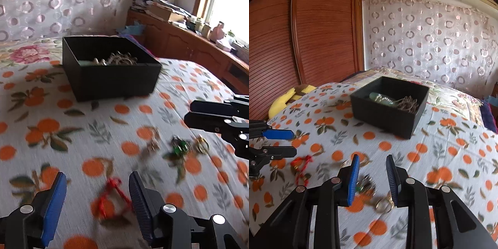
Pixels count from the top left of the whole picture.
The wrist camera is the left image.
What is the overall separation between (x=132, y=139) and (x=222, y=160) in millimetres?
137

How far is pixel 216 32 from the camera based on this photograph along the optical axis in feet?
4.301

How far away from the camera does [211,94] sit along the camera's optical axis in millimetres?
357

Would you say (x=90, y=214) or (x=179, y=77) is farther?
(x=179, y=77)

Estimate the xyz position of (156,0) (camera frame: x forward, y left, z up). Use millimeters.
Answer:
(1539, -412, 1383)

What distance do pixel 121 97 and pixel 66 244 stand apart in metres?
0.208

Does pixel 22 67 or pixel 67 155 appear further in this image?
pixel 22 67

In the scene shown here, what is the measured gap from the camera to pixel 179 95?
0.306 metres

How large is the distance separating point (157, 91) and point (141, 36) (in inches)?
71.77

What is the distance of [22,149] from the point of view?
0.156m

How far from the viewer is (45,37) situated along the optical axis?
1.710 meters

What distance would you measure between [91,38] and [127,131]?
0.194 meters

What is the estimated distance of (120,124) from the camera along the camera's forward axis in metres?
0.217

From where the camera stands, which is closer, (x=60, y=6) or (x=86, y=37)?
(x=86, y=37)

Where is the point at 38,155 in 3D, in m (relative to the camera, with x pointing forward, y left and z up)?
(0.157, 0.087, -0.032)

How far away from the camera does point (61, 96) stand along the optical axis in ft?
0.759

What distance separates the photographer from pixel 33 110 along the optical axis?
0.200 metres
